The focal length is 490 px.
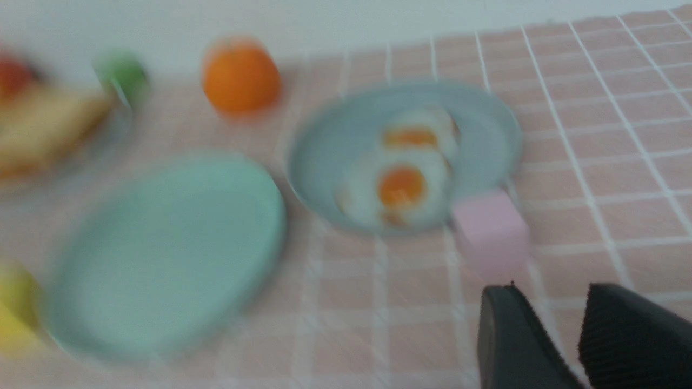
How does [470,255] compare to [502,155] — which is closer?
[470,255]

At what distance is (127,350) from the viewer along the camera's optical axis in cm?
32.6

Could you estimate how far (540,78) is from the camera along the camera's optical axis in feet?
1.498

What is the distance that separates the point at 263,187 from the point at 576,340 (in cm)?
25.1

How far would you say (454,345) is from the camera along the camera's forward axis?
10.87 inches

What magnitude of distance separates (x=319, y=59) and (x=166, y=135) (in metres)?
0.194

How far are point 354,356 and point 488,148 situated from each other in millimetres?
201

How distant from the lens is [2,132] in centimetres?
49.6

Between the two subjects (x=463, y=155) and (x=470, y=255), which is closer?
(x=470, y=255)

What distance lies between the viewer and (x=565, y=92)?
1.413 ft

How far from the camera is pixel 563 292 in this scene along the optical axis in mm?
284

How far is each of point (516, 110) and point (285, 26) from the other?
28.6 cm

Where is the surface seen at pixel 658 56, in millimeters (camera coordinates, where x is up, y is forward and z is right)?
(133, 446, 273)

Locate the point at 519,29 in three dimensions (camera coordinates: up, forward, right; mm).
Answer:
(189, 536, 177)

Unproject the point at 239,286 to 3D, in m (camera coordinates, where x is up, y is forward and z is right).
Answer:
(-0.058, 0.341, -0.082)

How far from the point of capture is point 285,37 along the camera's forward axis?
0.571 meters

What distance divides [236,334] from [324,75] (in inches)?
12.78

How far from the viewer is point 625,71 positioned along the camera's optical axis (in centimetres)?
43.8

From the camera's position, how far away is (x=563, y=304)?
278 mm
